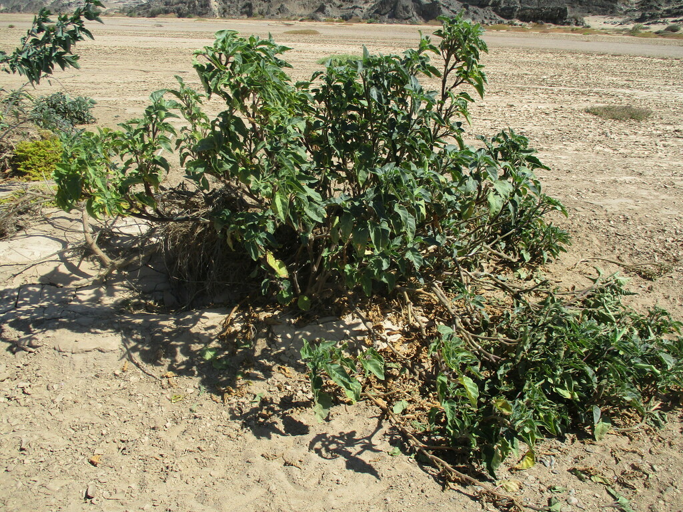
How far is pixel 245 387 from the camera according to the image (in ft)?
10.7

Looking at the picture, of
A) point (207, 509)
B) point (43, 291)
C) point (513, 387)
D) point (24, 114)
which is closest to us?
point (207, 509)

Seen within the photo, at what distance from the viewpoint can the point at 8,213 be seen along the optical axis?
4086 mm

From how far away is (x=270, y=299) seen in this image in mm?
3668

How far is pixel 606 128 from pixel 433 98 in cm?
603

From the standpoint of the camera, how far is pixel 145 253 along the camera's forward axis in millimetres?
3768

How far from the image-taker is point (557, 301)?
354cm

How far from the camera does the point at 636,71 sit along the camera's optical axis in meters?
12.8

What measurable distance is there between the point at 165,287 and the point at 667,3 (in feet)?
143

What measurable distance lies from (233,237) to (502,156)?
1809 mm

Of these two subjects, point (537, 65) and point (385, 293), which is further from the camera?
point (537, 65)

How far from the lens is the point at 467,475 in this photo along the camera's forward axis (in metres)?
2.84

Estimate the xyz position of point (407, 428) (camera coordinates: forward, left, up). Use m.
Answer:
(3.07, -0.38, -0.98)

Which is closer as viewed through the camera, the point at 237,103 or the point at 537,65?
the point at 237,103

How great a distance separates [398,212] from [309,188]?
560 mm

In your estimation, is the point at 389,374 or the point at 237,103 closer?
the point at 237,103

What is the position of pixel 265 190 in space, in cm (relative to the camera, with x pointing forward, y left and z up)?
(267, 38, 32)

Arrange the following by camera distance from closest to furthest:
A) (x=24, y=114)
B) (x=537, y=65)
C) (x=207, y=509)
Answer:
(x=207, y=509), (x=24, y=114), (x=537, y=65)

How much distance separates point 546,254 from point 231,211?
8.26 ft

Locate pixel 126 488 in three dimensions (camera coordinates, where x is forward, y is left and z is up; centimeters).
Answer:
(266, 106, -114)

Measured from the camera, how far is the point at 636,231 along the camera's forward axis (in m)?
4.89

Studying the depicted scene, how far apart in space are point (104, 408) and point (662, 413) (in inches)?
127

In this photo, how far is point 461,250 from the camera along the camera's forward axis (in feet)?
11.5
